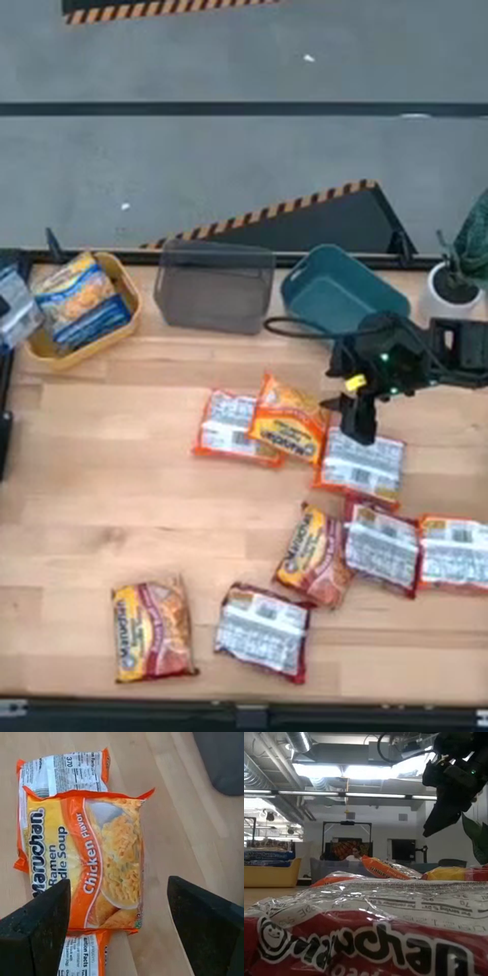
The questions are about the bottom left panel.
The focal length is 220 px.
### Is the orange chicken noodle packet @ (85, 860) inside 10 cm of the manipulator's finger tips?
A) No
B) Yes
B

